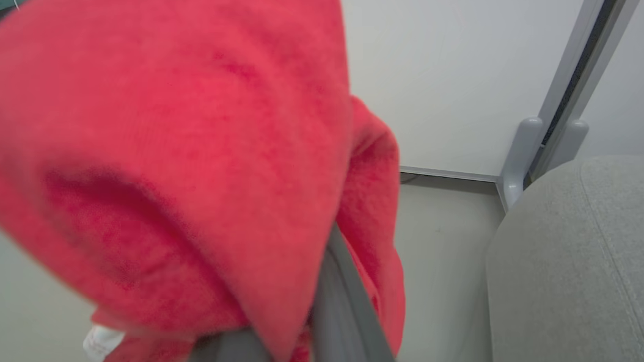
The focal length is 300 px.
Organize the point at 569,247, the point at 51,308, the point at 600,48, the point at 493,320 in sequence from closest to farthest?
the point at 569,247
the point at 493,320
the point at 600,48
the point at 51,308

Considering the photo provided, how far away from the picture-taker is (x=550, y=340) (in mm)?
296

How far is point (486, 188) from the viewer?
2.659ft

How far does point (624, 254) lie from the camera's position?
27.7 centimetres

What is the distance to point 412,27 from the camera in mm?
555

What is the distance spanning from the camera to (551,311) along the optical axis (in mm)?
308

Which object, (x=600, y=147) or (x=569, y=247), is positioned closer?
(x=569, y=247)

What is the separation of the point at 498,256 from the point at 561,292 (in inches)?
6.90

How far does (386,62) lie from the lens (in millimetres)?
609

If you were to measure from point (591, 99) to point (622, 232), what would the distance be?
413mm

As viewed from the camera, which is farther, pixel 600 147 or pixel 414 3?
pixel 600 147

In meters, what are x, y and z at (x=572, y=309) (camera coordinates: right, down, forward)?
(0.226, 0.116, 0.284)

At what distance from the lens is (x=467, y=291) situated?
619 millimetres

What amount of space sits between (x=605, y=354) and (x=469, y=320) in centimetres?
36.3

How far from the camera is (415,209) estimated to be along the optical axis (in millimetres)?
776

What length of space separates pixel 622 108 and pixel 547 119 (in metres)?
0.121

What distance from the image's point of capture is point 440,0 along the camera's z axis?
0.517m

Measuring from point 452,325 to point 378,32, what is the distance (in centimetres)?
56.8

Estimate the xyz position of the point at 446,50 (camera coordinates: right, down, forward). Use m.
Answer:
(0.235, -0.247, 0.570)

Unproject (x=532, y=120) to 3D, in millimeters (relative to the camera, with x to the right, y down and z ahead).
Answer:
(423, -123, 623)

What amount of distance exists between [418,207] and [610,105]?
0.419m

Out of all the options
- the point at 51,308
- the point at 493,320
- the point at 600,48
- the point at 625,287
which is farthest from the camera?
the point at 51,308

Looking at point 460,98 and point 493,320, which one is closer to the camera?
point 493,320
